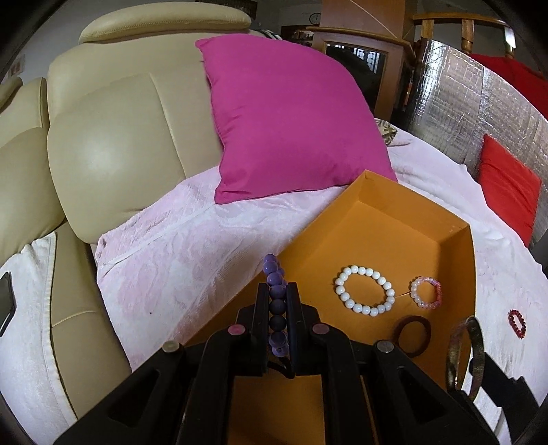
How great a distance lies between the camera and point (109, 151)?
0.242 meters

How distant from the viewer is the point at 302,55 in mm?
304

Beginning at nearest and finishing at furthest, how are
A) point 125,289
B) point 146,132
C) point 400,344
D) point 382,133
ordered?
point 400,344, point 125,289, point 146,132, point 382,133

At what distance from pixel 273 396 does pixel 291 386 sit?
0.017 metres

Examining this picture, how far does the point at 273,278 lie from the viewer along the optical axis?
0.122 meters

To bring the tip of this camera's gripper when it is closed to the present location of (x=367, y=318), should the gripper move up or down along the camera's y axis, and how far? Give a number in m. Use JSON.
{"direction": "down", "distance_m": 0.049}

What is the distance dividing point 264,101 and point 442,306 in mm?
373

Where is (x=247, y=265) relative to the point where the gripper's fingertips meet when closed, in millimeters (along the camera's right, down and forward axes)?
(-29, 0, 104)

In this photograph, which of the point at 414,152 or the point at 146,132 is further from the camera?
the point at 414,152

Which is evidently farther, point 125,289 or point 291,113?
point 291,113

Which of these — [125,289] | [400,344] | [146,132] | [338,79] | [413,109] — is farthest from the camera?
[413,109]

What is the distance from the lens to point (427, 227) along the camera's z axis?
10.75 inches

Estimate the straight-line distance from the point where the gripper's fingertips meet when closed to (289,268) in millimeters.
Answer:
81

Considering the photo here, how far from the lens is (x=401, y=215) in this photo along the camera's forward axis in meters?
0.297

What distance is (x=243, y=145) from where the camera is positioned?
0.279 m

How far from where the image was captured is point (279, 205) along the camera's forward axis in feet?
1.034

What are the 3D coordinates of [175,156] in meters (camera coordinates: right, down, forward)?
(-0.162, -0.130, 0.306)

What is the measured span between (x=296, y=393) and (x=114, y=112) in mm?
454

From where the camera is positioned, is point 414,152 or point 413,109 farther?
point 413,109

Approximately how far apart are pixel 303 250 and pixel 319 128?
21.0cm

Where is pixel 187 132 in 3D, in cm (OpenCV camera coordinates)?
(-14.6, -17.5, 30.8)

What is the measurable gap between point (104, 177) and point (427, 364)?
49.3cm

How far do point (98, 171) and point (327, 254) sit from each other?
0.369 metres

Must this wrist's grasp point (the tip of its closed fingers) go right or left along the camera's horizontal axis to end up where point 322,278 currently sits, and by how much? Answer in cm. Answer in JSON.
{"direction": "right", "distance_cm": 5.4}

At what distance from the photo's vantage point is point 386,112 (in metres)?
0.659

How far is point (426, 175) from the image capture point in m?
0.442

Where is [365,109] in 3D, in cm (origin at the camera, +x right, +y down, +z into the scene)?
(20.3, -27.8, 37.2)
